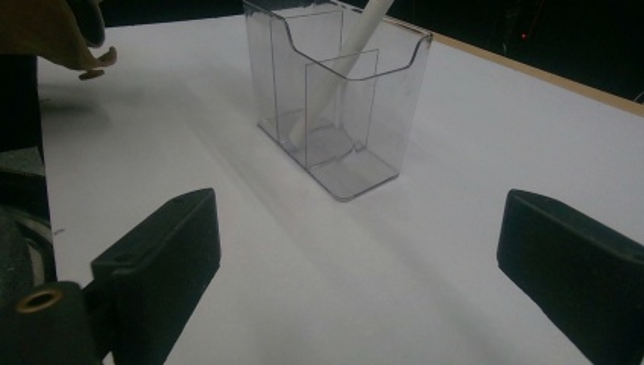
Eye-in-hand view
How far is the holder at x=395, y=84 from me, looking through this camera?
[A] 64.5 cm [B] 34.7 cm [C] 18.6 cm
[C]
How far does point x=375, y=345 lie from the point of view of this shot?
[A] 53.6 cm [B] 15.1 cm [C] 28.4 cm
[B]
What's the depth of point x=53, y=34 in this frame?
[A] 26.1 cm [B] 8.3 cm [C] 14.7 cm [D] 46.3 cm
[A]
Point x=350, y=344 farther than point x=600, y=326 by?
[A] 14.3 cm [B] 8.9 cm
[B]
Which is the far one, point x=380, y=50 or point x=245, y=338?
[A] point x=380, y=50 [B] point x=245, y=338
[A]
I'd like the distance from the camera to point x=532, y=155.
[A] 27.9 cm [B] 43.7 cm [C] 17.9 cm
[A]
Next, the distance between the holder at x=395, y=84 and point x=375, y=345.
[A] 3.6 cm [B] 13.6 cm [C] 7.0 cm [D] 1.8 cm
[B]
